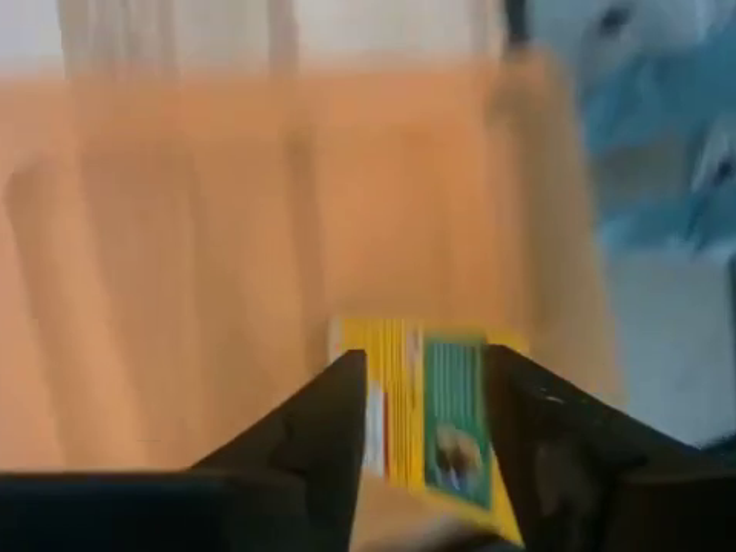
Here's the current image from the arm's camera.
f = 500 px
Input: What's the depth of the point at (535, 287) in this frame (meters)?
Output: ~0.284 m
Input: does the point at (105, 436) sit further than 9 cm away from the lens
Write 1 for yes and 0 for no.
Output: 1
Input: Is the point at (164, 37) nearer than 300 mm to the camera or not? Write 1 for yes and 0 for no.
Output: 1
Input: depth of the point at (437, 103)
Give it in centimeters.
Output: ~28.4 cm
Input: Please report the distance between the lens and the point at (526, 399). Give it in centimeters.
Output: ~7.9 cm
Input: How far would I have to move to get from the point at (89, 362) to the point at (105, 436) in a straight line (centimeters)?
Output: ~3.3 cm
